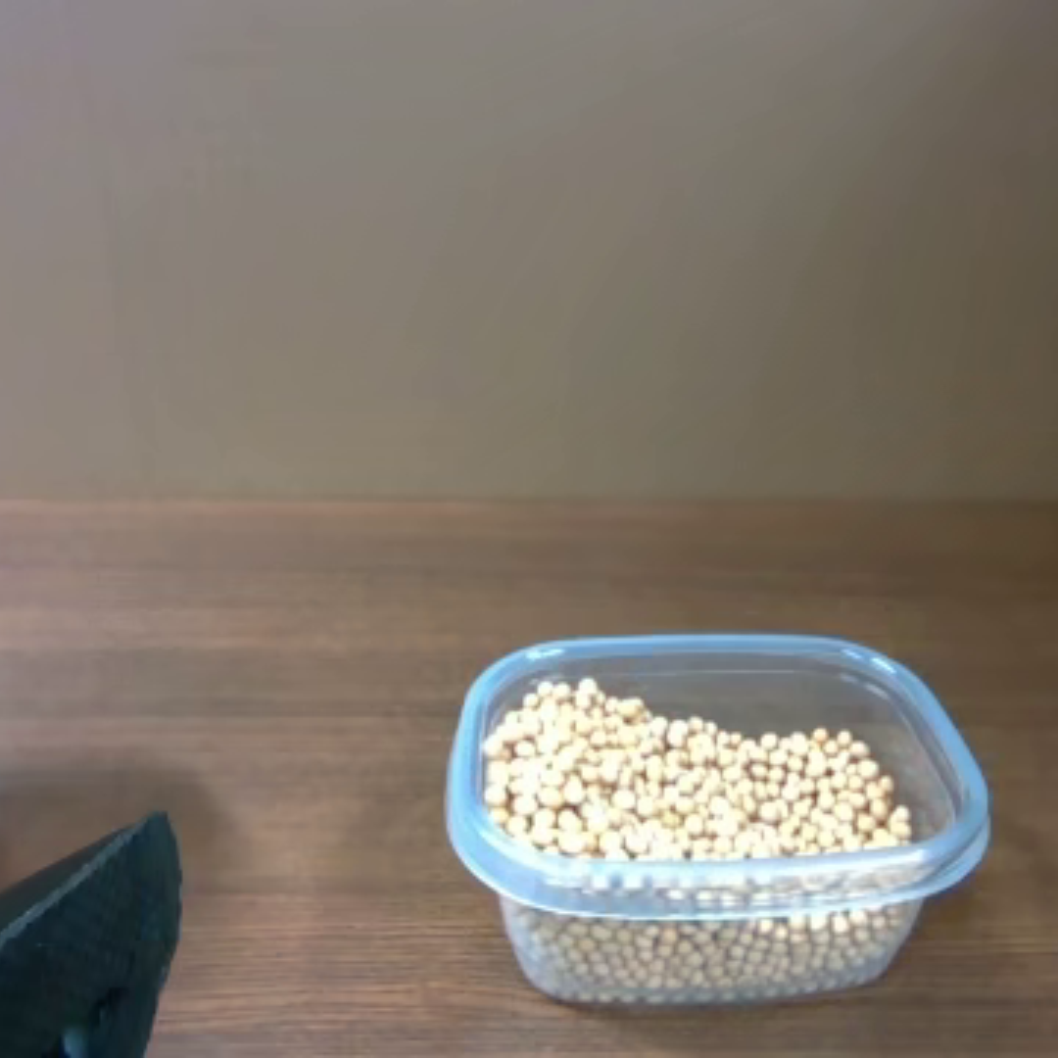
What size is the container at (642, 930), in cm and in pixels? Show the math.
Physical size ≈ 15.5 cm
Edge pixels: (448, 819), (988, 819)
Size in the image = 988 - 448 = 540 px
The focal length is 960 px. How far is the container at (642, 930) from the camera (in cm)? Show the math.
Depth = focal length × physical size / size in the image = 960 × 15.5 / 540 = 27.6 cm
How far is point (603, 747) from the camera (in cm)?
31.5
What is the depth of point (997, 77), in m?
0.550
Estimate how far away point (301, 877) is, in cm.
33.5
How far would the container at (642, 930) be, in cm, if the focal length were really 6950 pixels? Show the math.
Depth = focal length × physical size / size in the image = 6950 × 15.5 / 540 = 199.5 cm
